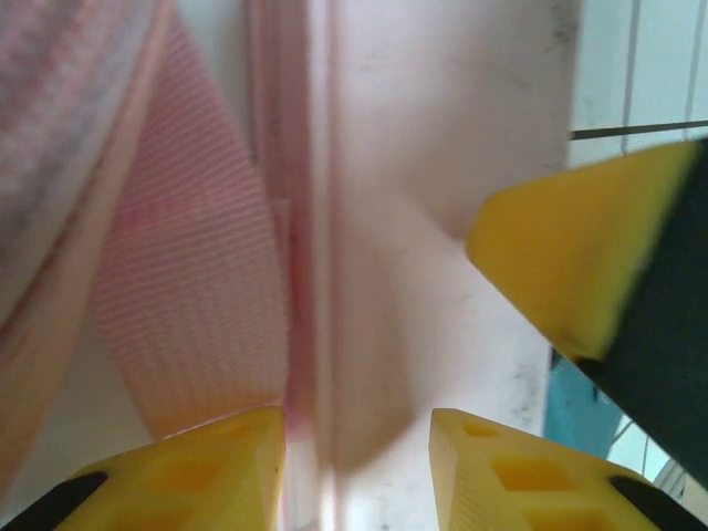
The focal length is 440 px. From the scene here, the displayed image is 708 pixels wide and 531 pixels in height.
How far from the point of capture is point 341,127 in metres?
0.08

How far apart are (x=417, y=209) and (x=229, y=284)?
1.62 inches

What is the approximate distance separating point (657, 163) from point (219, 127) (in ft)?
0.22

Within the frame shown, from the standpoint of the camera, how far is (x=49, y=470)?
7.9cm

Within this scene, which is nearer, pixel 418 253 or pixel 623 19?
pixel 418 253

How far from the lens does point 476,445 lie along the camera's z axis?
74mm

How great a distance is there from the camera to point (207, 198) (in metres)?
0.07

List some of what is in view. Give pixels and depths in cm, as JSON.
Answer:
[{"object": "pink webbing strap", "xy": [189, 300], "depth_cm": 7.7}]

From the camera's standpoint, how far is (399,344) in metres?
0.10

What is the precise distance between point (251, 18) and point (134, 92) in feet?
0.11

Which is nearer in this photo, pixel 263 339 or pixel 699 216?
pixel 699 216

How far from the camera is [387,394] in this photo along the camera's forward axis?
9.8cm

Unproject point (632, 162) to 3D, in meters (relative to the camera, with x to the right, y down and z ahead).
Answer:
(0.040, -0.015, 0.062)

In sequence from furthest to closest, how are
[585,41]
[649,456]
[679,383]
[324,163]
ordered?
1. [649,456]
2. [585,41]
3. [324,163]
4. [679,383]

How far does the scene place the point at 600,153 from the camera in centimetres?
20.4

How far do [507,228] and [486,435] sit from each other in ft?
0.12

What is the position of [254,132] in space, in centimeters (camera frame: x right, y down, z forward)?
(-2.0, -2.8, 9.0)

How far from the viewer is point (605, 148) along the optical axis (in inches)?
8.16
